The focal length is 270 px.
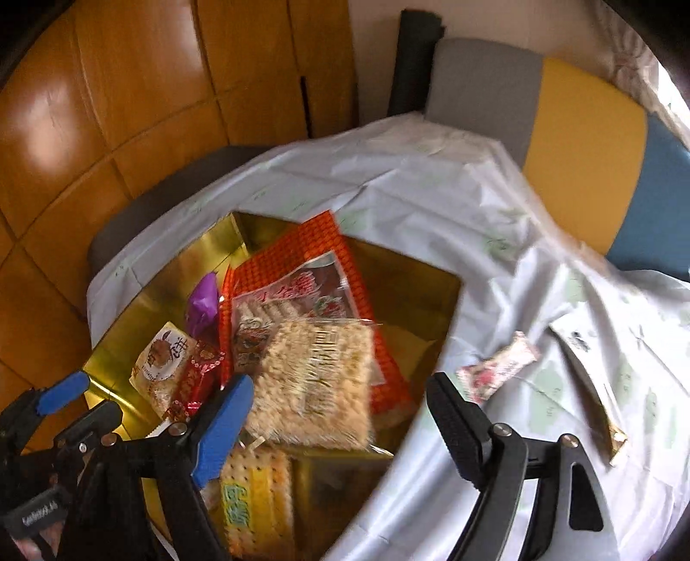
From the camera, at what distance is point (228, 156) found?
24.55 inches

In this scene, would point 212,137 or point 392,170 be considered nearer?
point 392,170

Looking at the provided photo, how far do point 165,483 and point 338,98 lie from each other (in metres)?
1.38

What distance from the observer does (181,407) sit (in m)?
0.18

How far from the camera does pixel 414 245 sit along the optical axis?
0.29 meters

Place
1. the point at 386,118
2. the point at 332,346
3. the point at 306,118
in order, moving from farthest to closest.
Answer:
the point at 306,118 → the point at 386,118 → the point at 332,346

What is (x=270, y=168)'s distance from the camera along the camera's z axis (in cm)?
47.9

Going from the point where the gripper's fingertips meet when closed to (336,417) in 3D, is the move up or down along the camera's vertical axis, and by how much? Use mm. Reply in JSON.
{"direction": "down", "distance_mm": 24}

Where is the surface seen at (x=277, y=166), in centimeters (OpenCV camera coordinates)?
(-12.3, -27.1, 47.5)

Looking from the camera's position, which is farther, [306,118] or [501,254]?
[306,118]

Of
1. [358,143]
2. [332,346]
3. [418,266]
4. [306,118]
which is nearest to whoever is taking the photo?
[332,346]

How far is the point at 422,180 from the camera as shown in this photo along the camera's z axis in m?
0.38

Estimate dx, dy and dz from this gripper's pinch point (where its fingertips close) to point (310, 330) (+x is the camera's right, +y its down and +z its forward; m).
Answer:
(-0.022, -0.016, 0.058)

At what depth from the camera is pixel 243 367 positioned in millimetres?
190

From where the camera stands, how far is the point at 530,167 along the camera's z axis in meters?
0.57

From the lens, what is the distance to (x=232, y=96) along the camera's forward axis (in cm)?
64.8

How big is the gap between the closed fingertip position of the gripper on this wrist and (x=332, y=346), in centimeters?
4.6

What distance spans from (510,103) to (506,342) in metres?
0.79

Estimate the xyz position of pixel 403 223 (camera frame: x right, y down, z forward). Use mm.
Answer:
(80, -96, 313)

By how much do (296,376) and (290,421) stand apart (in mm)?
32

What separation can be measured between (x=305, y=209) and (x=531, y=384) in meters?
0.34

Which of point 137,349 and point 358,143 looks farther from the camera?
point 358,143

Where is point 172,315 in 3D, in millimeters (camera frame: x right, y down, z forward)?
(-195, 17, 266)

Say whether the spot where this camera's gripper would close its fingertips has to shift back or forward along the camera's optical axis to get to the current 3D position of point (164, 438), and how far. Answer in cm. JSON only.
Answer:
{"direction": "back", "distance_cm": 6.6}

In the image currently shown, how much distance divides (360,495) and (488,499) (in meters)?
0.13

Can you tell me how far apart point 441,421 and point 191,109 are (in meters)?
0.96

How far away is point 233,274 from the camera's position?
27.4 cm
